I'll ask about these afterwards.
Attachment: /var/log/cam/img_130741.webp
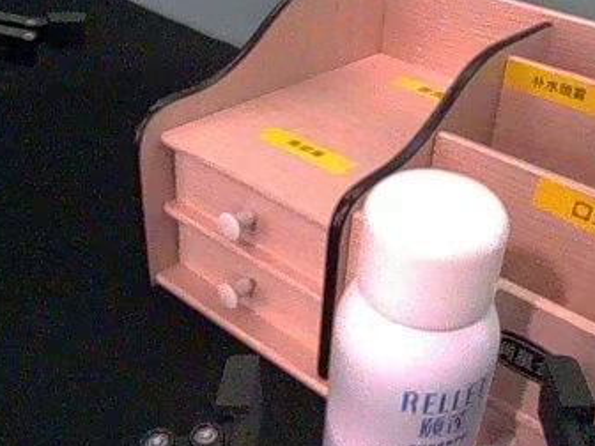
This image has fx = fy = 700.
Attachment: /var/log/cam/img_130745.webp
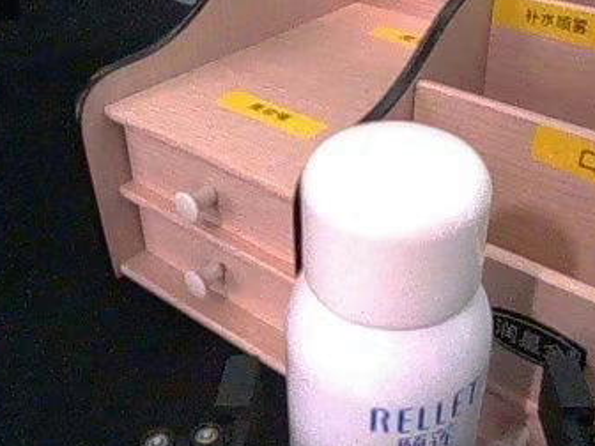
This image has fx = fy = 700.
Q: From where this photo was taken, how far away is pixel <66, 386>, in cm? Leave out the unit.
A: 28.1
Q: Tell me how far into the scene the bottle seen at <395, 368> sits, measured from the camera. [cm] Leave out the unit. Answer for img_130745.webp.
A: 13.1
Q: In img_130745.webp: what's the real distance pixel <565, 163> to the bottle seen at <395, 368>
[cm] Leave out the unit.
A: 12.5
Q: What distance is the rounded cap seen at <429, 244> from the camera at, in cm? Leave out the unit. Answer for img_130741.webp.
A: 15.8
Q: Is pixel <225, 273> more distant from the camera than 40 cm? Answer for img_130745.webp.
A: No
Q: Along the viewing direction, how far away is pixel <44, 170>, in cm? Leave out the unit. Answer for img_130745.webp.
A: 40.9
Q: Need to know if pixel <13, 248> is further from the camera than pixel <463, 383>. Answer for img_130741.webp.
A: Yes
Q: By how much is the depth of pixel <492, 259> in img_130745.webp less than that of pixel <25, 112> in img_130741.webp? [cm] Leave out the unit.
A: 33.6
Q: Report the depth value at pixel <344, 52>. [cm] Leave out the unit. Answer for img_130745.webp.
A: 32.8
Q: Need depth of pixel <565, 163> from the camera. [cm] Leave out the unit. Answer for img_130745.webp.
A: 22.3
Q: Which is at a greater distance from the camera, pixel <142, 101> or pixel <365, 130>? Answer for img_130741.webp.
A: pixel <142, 101>
